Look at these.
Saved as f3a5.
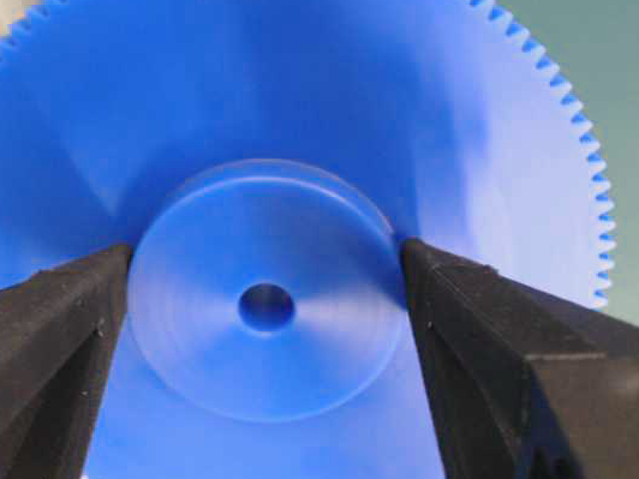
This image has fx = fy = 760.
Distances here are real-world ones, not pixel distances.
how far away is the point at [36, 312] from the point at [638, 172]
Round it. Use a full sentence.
The distance of the point at [638, 172] from the point at [36, 312] is about 0.21 m.

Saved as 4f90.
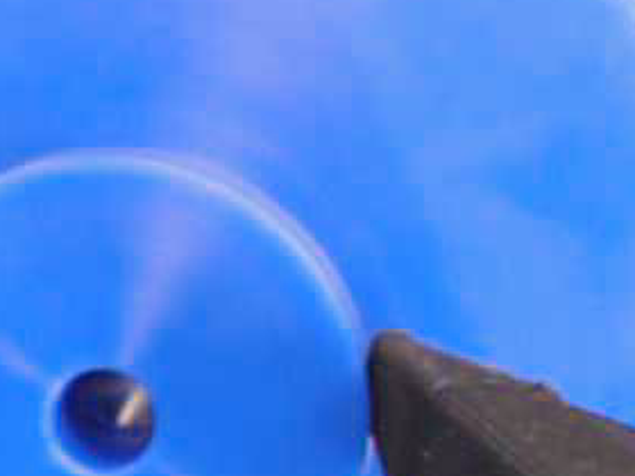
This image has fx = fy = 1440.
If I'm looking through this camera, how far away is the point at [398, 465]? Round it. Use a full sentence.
The distance between the lens and the point at [398, 465] is 0.15 m.

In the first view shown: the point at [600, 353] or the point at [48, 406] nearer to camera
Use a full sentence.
Of the two, the point at [600, 353] and the point at [48, 406], the one nearest the camera is the point at [600, 353].

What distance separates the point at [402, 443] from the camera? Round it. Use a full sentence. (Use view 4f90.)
From where the picture was taken, the point at [402, 443] is about 0.15 m away.

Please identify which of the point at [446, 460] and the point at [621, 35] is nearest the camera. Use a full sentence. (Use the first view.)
Of the point at [446, 460] and the point at [621, 35], the camera is closer to the point at [446, 460].

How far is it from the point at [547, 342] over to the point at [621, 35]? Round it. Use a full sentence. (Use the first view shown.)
A string stretched from the point at [547, 342] to the point at [621, 35] would measure 0.19 m.

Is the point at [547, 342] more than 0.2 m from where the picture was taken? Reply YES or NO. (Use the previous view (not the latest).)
NO.

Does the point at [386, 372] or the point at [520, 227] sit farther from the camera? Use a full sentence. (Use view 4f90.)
Out of the point at [386, 372] and the point at [520, 227], the one further from the camera is the point at [520, 227].

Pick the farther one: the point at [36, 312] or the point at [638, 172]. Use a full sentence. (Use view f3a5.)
Of the pair the point at [36, 312] and the point at [638, 172], the one farther out is the point at [638, 172].

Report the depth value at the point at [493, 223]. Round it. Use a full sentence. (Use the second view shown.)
Looking through the camera, the point at [493, 223] is about 0.18 m away.

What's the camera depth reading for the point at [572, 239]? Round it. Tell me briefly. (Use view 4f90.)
The camera depth at the point at [572, 239] is 0.18 m.

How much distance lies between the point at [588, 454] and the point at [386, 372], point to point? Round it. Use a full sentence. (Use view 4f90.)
Measured in 3D, the distance from the point at [588, 454] to the point at [386, 372] is 0.04 m.

